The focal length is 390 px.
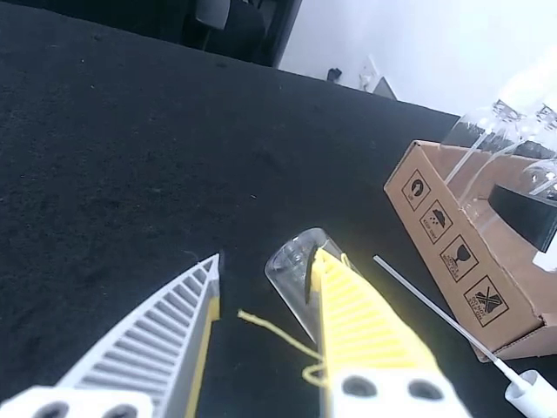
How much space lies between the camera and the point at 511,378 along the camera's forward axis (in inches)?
8.79

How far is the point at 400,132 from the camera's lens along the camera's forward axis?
1.408ft

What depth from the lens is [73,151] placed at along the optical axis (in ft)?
0.886

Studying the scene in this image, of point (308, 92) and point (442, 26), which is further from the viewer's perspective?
point (442, 26)

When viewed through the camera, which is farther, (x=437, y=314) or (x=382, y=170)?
(x=382, y=170)

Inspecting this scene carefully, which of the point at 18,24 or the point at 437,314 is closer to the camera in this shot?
the point at 437,314

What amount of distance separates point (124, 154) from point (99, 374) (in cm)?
22.8

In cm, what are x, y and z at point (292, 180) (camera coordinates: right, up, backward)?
(2.0, 1.9, -31.8)

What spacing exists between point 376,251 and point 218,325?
133mm

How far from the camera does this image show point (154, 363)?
8.1 centimetres

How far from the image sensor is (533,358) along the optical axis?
10.13 inches

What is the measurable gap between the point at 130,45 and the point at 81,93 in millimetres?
103

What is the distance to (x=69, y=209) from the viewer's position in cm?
23.6

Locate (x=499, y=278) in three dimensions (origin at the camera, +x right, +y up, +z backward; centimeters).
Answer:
(13.2, -4.2, -22.7)

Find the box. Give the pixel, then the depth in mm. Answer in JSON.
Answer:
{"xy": [452, 252], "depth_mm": 262}

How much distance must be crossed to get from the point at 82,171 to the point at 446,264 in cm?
24.9

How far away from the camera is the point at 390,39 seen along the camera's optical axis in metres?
1.462

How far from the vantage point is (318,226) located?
0.948 feet
